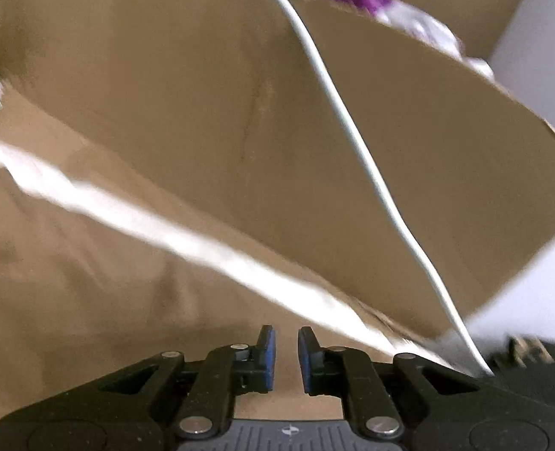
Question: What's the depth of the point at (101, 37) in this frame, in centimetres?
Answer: Roughly 27.5 cm

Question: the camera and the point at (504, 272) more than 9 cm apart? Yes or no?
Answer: Yes

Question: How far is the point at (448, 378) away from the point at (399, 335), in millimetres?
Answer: Roughly 203 mm

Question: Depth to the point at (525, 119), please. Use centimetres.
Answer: Roughly 13.7 cm

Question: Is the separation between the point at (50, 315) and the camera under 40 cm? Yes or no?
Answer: Yes

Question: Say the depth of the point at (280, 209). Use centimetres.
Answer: Roughly 27.2 cm

